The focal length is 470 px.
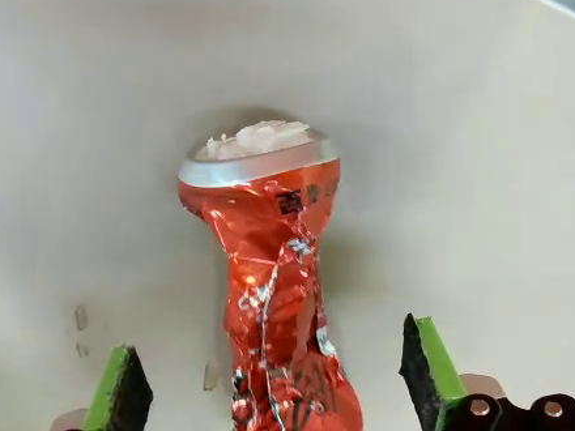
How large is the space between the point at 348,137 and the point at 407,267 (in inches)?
2.28

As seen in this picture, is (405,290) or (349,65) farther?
(405,290)

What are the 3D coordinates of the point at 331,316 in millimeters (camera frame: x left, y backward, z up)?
(-18, -188, -41)

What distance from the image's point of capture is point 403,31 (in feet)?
0.55

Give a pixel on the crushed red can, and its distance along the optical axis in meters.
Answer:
(273, 315), 0.138 meters

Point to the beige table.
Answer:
(0,93)

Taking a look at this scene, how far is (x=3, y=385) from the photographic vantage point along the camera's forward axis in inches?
6.80

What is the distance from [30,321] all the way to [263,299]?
103 millimetres

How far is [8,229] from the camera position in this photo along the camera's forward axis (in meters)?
0.16

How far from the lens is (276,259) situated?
0.13 metres

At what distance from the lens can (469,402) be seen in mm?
98

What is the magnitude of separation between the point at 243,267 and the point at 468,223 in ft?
0.34

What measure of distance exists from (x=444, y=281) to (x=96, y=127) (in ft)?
0.50

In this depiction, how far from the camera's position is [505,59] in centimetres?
17.7

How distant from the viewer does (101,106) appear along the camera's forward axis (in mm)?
157

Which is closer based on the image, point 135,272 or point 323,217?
point 323,217

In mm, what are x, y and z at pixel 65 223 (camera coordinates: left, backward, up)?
(82, -164, -3)

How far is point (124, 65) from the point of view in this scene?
156 mm

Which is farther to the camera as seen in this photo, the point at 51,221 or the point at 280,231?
the point at 51,221
